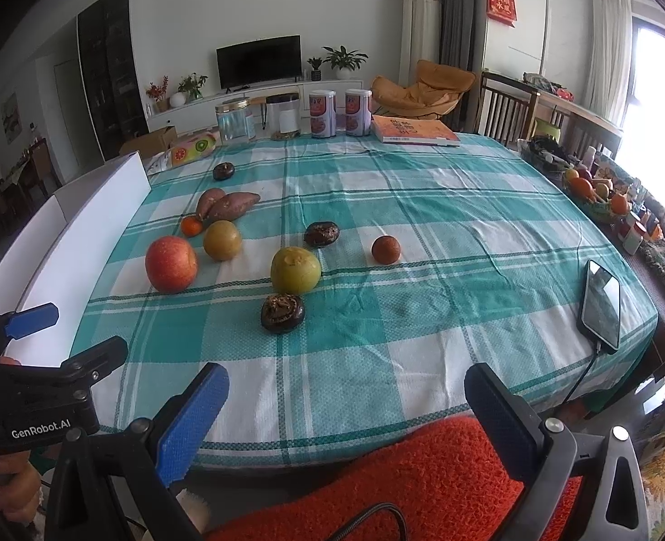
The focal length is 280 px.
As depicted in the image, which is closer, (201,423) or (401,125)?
(201,423)

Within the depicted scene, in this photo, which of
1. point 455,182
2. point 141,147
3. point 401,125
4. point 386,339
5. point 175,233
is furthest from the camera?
point 141,147

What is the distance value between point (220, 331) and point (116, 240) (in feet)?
1.051

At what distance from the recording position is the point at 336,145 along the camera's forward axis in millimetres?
607

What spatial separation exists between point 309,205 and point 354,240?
10.8 cm

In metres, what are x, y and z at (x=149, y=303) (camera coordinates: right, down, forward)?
(-0.226, 0.037, 0.290)

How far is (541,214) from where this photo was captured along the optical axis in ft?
1.317

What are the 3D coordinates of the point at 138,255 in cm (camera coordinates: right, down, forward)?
(-30.1, -2.6, 35.7)

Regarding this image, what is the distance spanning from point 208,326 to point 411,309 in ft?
0.686

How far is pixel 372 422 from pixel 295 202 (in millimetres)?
325

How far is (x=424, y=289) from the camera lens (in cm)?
28.6

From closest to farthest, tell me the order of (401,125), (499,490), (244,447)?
(499,490) → (244,447) → (401,125)

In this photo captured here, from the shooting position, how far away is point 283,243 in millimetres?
351

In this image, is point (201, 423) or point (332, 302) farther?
point (332, 302)

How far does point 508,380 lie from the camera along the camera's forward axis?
206 millimetres

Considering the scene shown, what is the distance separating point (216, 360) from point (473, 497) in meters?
0.235

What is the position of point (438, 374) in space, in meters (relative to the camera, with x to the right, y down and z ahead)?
(0.092, 0.090, 0.219)

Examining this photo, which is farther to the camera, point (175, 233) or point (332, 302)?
point (175, 233)

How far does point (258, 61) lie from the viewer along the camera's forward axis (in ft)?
7.288

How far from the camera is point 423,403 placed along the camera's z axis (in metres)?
0.202

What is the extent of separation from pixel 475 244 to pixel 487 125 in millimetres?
2305

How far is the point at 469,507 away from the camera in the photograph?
0.103 metres

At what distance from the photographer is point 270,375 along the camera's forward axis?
225 millimetres
